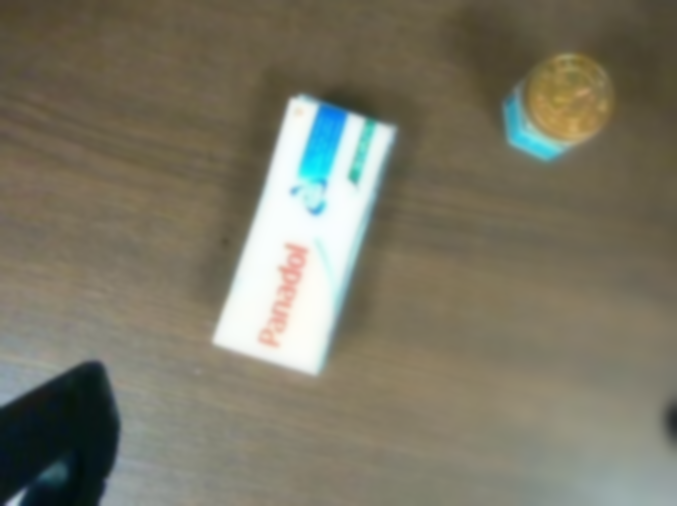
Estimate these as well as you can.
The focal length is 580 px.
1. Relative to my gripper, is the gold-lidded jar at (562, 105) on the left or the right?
right
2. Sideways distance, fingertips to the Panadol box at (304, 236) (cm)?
left 4.3
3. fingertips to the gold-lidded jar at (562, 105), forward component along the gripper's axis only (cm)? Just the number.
17.5
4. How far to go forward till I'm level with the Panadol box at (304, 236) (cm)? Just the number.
15.6
